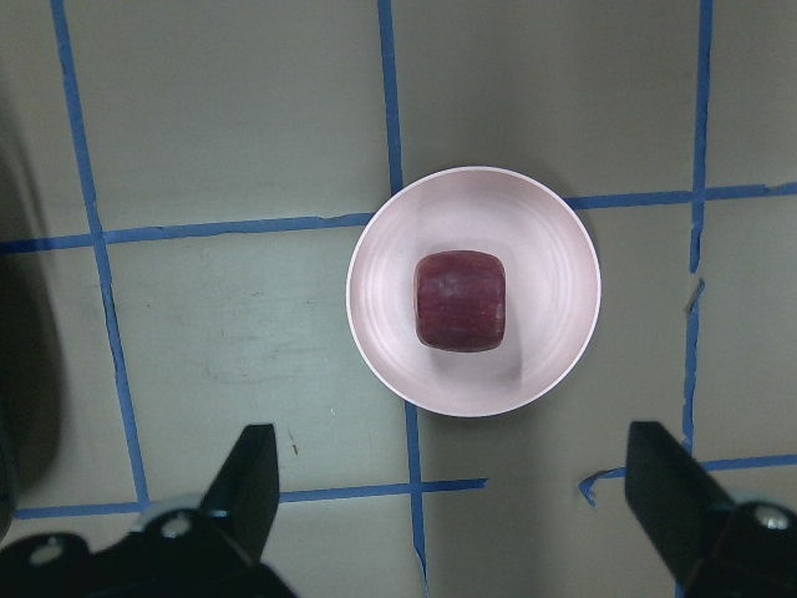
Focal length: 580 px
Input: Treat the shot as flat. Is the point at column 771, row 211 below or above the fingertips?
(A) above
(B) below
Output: (A)
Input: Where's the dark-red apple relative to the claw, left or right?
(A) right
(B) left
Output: (A)
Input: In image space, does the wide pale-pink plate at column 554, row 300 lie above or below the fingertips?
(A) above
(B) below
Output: (A)
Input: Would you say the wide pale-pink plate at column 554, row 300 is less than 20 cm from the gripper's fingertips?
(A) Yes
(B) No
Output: (B)
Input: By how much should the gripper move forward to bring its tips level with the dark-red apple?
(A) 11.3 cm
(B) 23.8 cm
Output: (B)
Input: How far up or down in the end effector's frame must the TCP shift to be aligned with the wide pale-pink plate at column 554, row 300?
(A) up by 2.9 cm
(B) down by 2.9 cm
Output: (B)
